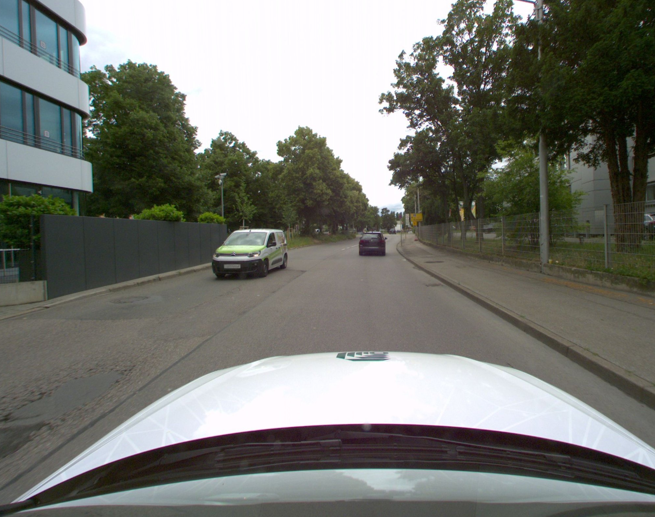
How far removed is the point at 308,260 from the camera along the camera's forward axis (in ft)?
58.4

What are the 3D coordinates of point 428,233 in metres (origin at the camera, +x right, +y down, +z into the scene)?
(9.53, -2.26, 28.68)

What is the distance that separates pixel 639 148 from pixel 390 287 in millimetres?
7695

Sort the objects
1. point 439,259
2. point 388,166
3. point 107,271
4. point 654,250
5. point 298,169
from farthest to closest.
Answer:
1. point 298,169
2. point 388,166
3. point 439,259
4. point 107,271
5. point 654,250

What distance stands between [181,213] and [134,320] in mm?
7378

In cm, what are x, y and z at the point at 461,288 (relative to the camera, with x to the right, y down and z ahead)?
(339, 74, 777)

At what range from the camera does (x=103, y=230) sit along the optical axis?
9.44 m

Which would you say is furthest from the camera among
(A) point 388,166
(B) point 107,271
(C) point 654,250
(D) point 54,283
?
(A) point 388,166

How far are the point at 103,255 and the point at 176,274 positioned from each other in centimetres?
281

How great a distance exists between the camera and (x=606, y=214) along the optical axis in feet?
20.6

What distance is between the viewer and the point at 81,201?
44.7 metres

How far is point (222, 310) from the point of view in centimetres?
676

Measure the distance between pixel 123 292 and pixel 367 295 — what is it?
6.41 meters

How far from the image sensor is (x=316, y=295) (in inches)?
314

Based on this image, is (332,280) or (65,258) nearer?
(65,258)

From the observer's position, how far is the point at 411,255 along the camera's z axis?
19.2m

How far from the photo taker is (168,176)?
26.6 meters

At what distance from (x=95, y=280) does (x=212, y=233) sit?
274 inches

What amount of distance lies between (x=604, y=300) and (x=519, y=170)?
26.6 ft

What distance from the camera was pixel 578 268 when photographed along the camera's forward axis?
6999 mm

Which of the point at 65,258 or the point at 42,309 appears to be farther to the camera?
the point at 65,258

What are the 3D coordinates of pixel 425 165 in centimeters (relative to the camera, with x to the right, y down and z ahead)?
(649, -599, 1984)

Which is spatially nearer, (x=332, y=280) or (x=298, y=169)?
(x=332, y=280)
